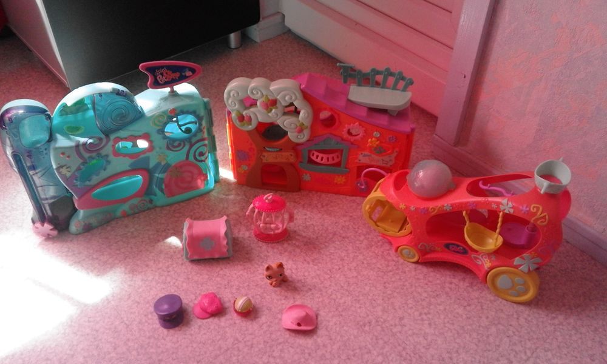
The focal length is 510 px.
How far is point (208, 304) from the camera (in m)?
0.737
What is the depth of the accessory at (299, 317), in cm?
73.3
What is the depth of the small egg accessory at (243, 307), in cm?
74.3
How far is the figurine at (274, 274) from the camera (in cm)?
78.0
